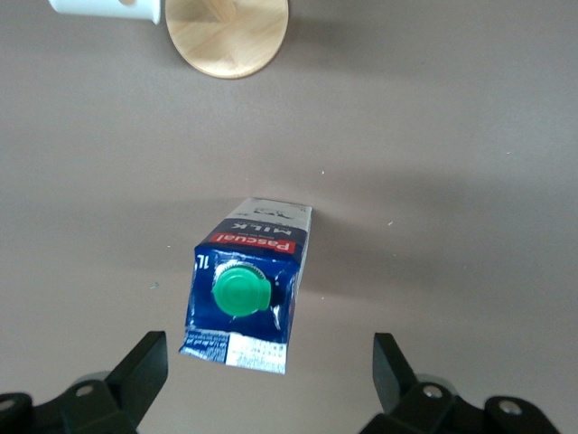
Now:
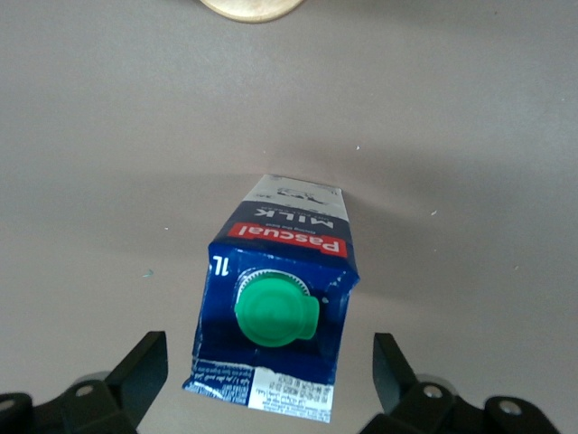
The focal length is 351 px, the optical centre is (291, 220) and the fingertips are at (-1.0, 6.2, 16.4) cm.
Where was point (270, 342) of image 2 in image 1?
[238, 313]
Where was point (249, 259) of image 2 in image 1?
[223, 257]
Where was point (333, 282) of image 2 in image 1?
[282, 270]
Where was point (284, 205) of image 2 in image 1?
[256, 220]
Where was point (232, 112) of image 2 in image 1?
[219, 149]
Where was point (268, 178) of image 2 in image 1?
[250, 200]
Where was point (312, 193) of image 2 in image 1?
[282, 210]
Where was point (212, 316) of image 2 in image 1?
[198, 297]
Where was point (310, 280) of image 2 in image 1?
[266, 270]
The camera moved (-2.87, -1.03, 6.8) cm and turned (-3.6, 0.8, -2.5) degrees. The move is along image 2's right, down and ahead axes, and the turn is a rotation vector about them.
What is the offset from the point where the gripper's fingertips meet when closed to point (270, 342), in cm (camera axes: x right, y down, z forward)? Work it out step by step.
Match in image 1: (238, 313)
Lens distortion: small
Without the rotation = (238, 313) rotated by (3.6, -0.8, 2.5) degrees = (230, 287)
Disparity in y = 287 − 342 = -55 px
Pixels from centre = 287 − 220 = 67 px
Depth = (focal length × move down − pixels from centre × move ahead) / disparity = (351 × (-1.03) − 67 × 6.8) / (-55) = (-361.53 − 455.6) / (-55) = -817.13 / (-55) = 14.9 cm
Right of the camera = (x − centre x) × depth / focal length = (270 − 291) × 14.9 / 351 = -0.9 cm
Down from the camera = (y − centre y) × depth / focal length = (342 − 220) × 14.9 / 351 = 5.2 cm
Offset = (right, down, depth) − fingertips = (-0.9, 5.2, 14.9) − (-1.0, 6.2, 16.4) = (0.1, -1.0, -1.5) cm
Between the fingers? maybe
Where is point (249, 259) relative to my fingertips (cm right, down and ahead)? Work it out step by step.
Match in image 1: (223, 257)
Lens distortion: small
Without the rotation = (223, 257) rotated by (3.6, -0.8, 2.5) degrees = (217, 232)
Disparity in x = 217 − 249 = -32 px
Pixels from centre = 217 − 291 = -74 px
Depth = (focal length × move right − pixels from centre × move ahead) / disparity = (351 × (-2.87) − (-74) × 6.8) / (-32) = (-1007.37 − (-503.2)) / (-32) = -504.17 / (-32) = 15.8 cm
Right of the camera = (x − centre x) × depth / focal length = (249 − 291) × 15.8 / 351 = -1.9 cm
Down from the camera = (y − centre y) × depth / focal length = (259 − 220) × 15.8 / 351 = 1.8 cm
Offset = (right, down, depth) − fingertips = (-1.9, 1.8, 15.8) − (-1.0, 6.2, 16.4) = (-0.9, -4.4, -0.6) cm
Between the fingers? no
